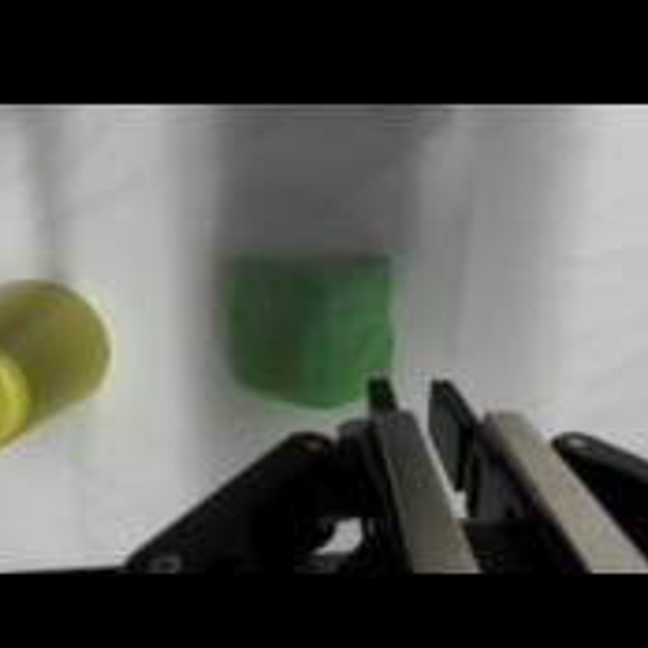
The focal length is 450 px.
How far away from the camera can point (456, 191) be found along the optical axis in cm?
27.5

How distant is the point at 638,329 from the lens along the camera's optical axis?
1.021 ft

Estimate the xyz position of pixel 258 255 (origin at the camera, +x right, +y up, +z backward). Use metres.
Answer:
(-0.039, 0.041, -0.269)

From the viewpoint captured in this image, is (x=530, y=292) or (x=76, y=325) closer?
(x=76, y=325)

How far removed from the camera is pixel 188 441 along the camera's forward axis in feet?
0.946

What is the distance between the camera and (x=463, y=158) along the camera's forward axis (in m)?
0.271

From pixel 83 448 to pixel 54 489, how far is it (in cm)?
3.5

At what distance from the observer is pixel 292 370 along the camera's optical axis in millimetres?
250

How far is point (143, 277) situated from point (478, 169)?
0.208m

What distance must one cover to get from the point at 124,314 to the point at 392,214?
170 millimetres

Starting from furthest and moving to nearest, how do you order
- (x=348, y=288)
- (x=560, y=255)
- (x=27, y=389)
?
(x=560, y=255) > (x=348, y=288) > (x=27, y=389)

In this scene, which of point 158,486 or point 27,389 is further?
point 158,486

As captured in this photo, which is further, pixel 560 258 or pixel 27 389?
pixel 560 258

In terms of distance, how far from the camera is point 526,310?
298 mm

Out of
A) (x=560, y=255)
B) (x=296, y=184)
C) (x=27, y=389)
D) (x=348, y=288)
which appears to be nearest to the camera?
(x=27, y=389)

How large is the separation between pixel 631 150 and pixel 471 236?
11.1cm

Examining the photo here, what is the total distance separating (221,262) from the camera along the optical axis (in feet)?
0.876

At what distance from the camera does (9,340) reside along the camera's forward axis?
198mm

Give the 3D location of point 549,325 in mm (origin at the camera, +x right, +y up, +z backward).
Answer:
(151, -1, -303)

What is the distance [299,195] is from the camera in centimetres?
26.4

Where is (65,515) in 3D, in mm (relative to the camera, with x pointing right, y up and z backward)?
(-169, -125, -288)

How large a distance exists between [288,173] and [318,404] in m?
0.133

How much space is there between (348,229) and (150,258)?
116 mm
